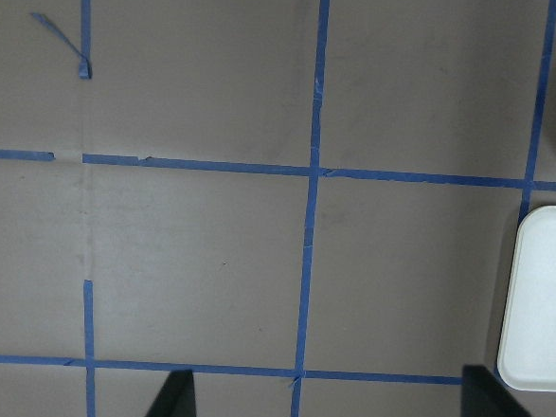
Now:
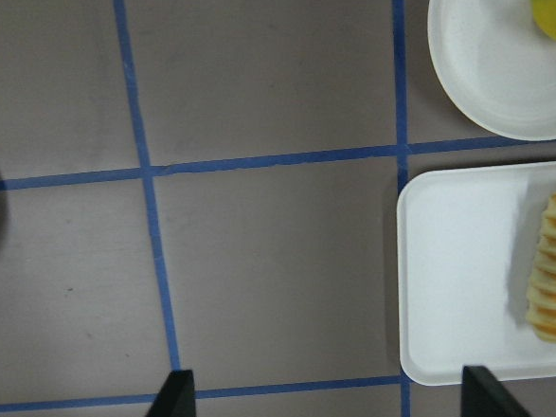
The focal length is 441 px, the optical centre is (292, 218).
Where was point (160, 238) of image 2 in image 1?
[313, 230]
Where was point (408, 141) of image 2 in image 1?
[534, 178]
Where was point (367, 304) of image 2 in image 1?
[476, 312]
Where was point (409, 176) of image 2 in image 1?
[530, 208]
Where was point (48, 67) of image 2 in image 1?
[253, 73]
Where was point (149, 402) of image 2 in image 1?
[269, 375]
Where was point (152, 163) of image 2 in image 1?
[320, 165]
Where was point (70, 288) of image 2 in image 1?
[224, 263]
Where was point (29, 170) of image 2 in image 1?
[215, 155]
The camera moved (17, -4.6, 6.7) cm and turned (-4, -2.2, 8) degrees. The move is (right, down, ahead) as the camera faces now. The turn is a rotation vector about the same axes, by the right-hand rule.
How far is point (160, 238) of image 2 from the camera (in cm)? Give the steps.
In image 1: (313, 230)
Lens distortion: small
Corrected for the turn = (313, 230) rotated by (4, 2.2, -8) degrees = (329, 195)
Parallax in x = 329 − 160 = 169 px
Pixels from centre = 329 − 292 = 37 px
Depth = (focal length × move right − pixels from centre × move ahead) / parallax = (441 × 17 − 37 × 6.7) / 169 = (7497 − 247.9) / 169 = 7249.1 / 169 = 42.9 cm
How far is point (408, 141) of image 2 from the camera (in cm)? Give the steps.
In image 1: (534, 178)
Lens distortion: small
Corrected for the turn = (534, 178) rotated by (4, 2.2, -8) degrees = (549, 110)
Parallax in x = 549 − 408 = 141 px
Pixels from centre = 549 − 292 = 257 px
Depth = (focal length × move right − pixels from centre × move ahead) / parallax = (441 × 17 − 257 × 6.7) / 141 = (7497 − 1721.9) / 141 = 5775.1 / 141 = 41.0 cm
